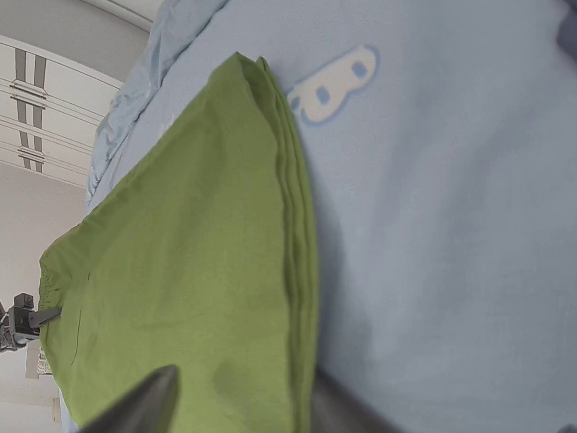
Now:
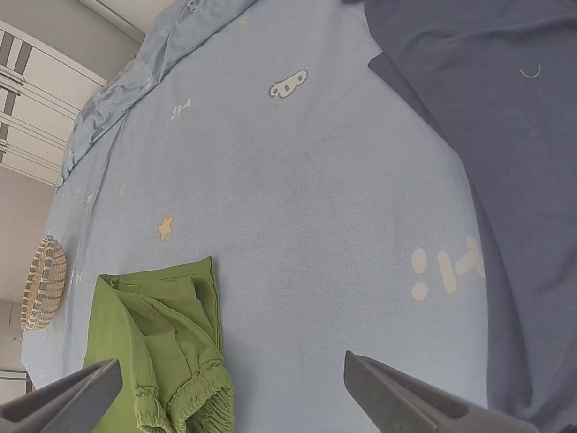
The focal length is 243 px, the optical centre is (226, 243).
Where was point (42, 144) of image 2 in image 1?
[78, 154]
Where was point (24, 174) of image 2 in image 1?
[65, 182]
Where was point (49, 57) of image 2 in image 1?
[65, 67]
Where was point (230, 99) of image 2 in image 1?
hidden
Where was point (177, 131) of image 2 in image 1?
hidden
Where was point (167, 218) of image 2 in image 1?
hidden
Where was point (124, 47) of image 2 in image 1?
[146, 46]
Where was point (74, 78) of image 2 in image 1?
[95, 86]
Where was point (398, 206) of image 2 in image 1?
out of view
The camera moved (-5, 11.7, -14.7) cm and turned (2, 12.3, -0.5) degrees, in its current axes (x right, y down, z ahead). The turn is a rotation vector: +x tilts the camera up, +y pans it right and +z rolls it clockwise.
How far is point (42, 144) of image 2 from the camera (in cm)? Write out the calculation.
In image 1: (78, 154)
Lens distortion: too large to triangulate
Estimated depth ~ 157.6 cm
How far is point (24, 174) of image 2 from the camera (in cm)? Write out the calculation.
In image 1: (65, 182)
Lens distortion: too large to triangulate
Estimated depth ~ 196.5 cm
